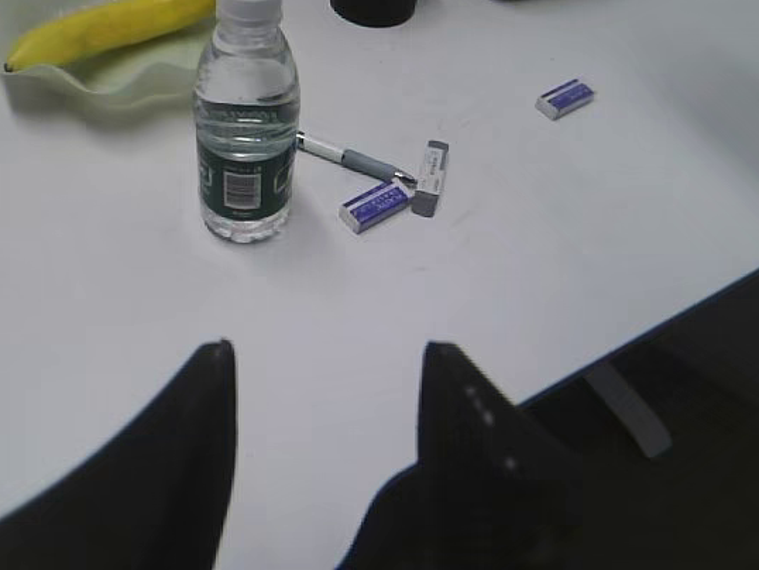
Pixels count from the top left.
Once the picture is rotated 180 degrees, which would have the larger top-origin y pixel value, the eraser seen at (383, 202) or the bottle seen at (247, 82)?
the bottle
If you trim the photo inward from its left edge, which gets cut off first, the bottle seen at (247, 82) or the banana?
the banana
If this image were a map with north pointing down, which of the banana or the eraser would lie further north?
the eraser
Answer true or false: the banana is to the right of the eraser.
false
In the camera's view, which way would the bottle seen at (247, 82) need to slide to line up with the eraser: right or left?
right
